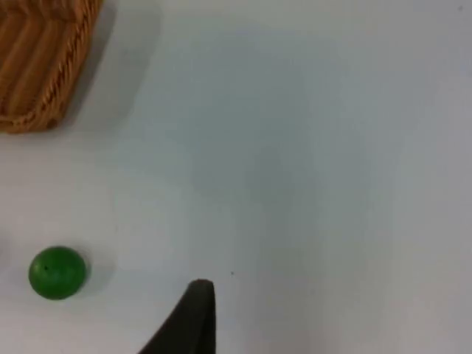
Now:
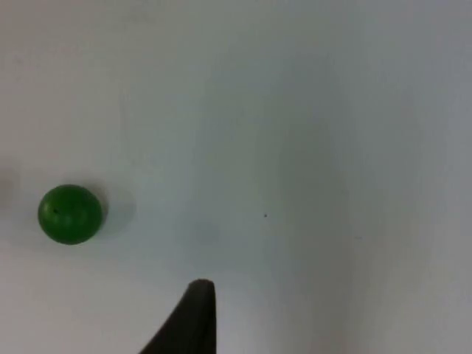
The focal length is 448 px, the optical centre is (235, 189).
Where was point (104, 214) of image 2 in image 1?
[87, 273]
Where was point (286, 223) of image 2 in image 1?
[251, 280]
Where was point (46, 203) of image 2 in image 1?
[37, 262]
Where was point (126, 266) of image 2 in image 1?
[105, 321]
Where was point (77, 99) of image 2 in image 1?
[69, 173]
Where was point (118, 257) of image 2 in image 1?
[98, 313]
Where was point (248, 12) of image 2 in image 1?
[218, 105]
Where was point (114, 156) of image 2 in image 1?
[100, 222]
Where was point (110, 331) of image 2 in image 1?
out of view
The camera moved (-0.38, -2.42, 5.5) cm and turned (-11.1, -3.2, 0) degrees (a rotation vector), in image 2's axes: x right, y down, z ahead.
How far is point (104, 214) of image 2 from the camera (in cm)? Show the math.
In image 1: (87, 273)
Lens distortion: small
Corrected for the turn = (87, 273) rotated by (11.1, 3.2, 0) degrees = (117, 185)
Disparity in y = 185 − 214 = -29 px
Pixels from centre = 185 − 189 = -4 px
Depth = (focal length × move down − pixels from centre × move ahead) / disparity = (448 × (-2.42) − (-4) × 5.5) / (-29) = (-1084.16 − (-22)) / (-29) = -1062.16 / (-29) = 36.6 cm
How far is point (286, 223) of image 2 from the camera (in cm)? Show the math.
In image 1: (251, 280)
Lens distortion: small
Corrected for the turn = (251, 280) rotated by (11.1, 3.2, 0) degrees = (276, 192)
Disparity in y = 192 − 223 = -31 px
Pixels from centre = 192 − 189 = 3 px
Depth = (focal length × move down − pixels from centre × move ahead) / disparity = (448 × (-2.42) − 3 × 5.5) / (-31) = (-1084.16 − 16.5) / (-31) = -1100.66 / (-31) = 35.5 cm
